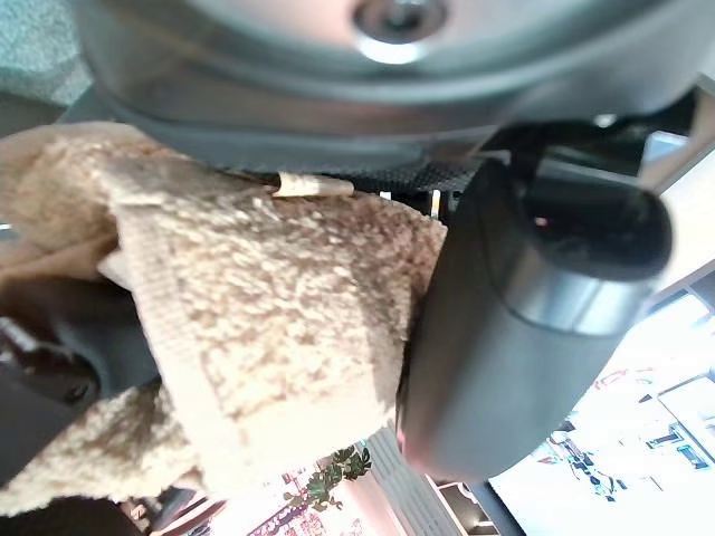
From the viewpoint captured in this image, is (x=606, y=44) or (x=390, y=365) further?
(x=390, y=365)

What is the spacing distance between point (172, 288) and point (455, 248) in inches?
2.20

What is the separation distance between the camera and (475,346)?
6.1 cm

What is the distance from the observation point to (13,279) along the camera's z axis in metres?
0.06

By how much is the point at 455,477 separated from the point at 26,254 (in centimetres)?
11.2

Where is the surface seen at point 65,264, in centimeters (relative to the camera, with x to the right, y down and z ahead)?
(-6.4, -0.4, 6.8)

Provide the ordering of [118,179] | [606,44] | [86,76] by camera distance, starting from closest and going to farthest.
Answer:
[606,44]
[118,179]
[86,76]

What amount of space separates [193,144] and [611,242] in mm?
68

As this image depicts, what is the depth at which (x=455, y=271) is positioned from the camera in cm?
6.2

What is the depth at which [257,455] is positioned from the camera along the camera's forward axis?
0.07m

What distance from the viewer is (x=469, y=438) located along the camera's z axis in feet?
0.25

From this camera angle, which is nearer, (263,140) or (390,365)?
(263,140)

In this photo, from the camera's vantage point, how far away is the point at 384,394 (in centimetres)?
7.9

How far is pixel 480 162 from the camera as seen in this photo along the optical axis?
60 mm

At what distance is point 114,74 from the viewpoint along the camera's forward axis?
0.150ft

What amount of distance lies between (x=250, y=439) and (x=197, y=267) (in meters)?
0.04

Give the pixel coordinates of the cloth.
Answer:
[258, 313]

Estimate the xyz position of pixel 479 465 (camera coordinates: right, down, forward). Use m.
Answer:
(0.025, 0.044, 0.082)
